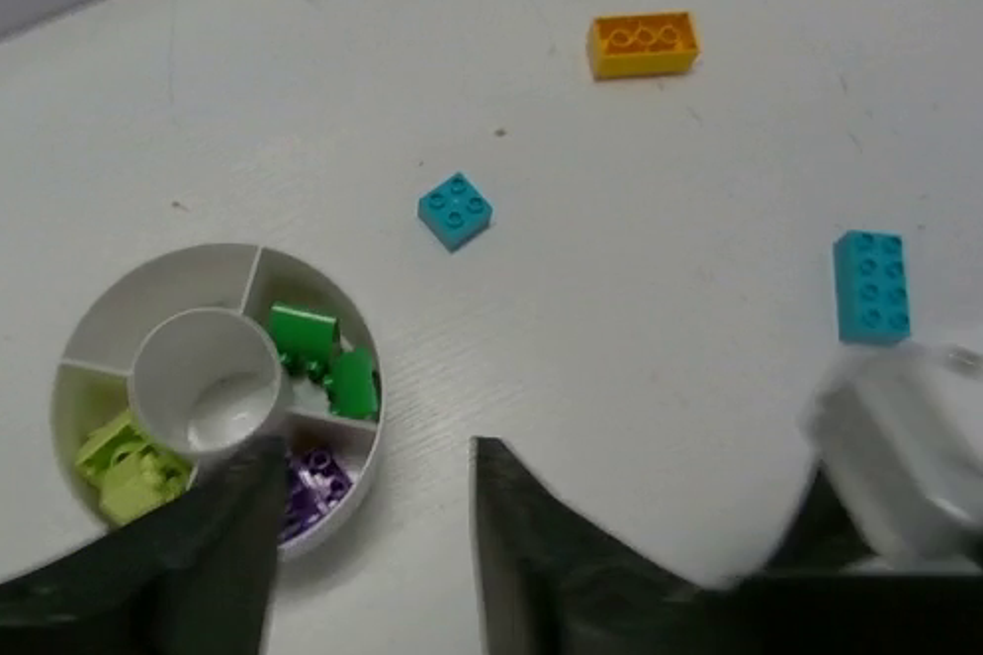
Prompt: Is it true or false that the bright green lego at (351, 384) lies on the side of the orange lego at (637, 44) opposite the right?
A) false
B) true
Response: B)

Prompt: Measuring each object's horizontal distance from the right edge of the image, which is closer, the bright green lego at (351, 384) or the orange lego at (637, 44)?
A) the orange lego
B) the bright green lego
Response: A)

